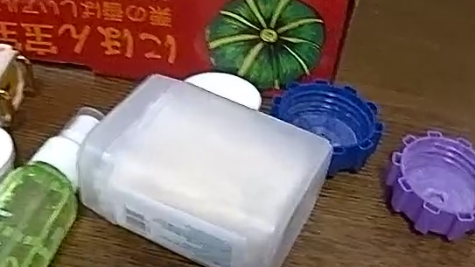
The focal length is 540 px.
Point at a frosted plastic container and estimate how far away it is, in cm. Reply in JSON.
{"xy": [202, 175], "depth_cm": 19.0}
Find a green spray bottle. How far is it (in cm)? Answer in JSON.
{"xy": [10, 241], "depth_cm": 17.6}
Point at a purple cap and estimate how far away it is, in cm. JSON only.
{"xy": [443, 184], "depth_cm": 21.8}
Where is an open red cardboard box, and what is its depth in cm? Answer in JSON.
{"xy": [88, 22], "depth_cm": 26.9}
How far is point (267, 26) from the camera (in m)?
0.25
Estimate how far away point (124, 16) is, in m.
0.26
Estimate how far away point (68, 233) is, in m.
0.21
